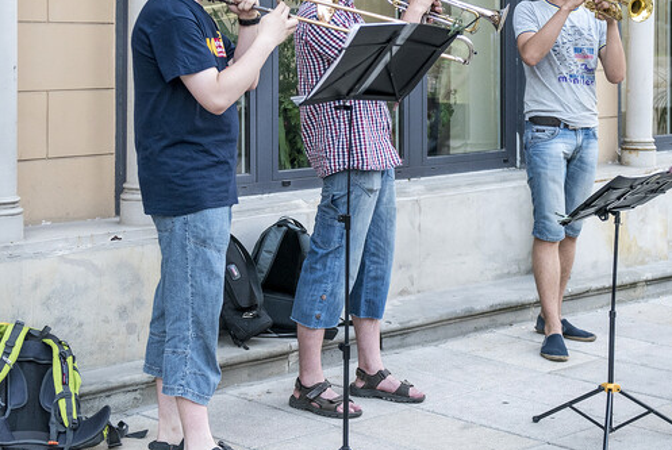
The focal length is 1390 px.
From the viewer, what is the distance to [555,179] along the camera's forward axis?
7.11 meters

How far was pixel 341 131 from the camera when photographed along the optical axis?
234 inches

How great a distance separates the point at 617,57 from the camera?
7.14 metres

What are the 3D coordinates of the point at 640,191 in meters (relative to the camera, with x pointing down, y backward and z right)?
(-0.13, -5.47, 1.20)

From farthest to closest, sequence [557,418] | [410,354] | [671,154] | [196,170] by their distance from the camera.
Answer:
[671,154] > [410,354] > [557,418] > [196,170]

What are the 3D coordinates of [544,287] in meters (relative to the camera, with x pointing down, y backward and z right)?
(0.32, -7.12, 1.07)

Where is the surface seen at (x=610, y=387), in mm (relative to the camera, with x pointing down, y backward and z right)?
(658, -5599, 1112)

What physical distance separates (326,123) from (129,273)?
1175 millimetres

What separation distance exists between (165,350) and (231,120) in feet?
2.85

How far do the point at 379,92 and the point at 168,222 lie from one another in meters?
0.89

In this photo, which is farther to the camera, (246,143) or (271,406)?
(246,143)

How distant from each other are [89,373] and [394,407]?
4.40ft

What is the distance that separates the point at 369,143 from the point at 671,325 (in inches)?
109

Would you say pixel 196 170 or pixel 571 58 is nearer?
pixel 196 170

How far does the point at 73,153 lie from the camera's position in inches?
259

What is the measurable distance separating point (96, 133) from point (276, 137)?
1.19 m

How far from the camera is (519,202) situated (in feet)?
27.0

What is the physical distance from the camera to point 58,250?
6.12 m

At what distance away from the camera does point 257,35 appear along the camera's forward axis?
4.82 meters

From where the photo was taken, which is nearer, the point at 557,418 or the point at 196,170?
the point at 196,170

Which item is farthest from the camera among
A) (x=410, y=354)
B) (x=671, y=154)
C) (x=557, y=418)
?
(x=671, y=154)

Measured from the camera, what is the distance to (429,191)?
789 centimetres

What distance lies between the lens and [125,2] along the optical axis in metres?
6.66
